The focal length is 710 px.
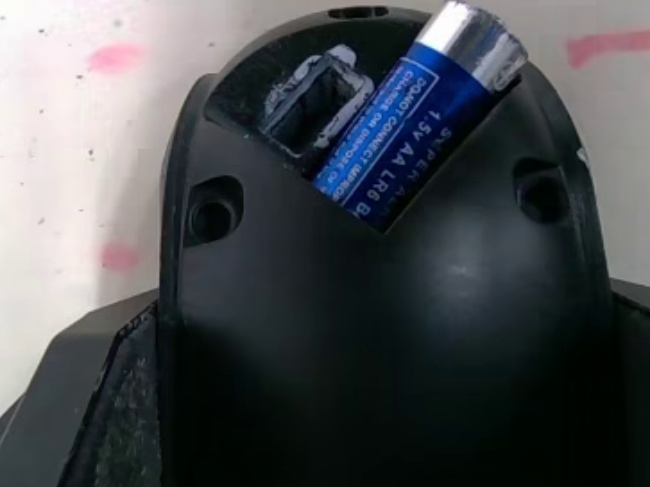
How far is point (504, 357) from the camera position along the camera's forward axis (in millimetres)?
79

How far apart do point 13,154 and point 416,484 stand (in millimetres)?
83

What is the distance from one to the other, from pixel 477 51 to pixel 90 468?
0.212 ft

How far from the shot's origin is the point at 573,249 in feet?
0.270

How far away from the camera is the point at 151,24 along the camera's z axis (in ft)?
0.394

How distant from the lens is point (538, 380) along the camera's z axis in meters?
0.079

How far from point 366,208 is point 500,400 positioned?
0.087ft

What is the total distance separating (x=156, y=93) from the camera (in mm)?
117

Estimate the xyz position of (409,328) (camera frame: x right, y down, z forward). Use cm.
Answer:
(0.9, 0.9, 7.9)

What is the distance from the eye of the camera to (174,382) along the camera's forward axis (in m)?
0.082

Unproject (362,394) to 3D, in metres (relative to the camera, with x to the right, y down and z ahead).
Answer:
(0.004, 0.017, 0.078)

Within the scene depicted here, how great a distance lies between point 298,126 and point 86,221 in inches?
1.60

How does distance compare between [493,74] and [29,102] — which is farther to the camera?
[29,102]

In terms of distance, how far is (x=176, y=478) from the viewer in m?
0.081

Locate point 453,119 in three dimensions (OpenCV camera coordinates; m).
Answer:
(0.016, -0.016, 0.090)

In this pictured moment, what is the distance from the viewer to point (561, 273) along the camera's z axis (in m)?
0.082

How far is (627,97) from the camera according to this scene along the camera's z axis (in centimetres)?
11.6

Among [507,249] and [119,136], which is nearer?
[507,249]

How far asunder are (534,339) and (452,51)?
37 mm

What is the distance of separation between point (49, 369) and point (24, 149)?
0.193 feet
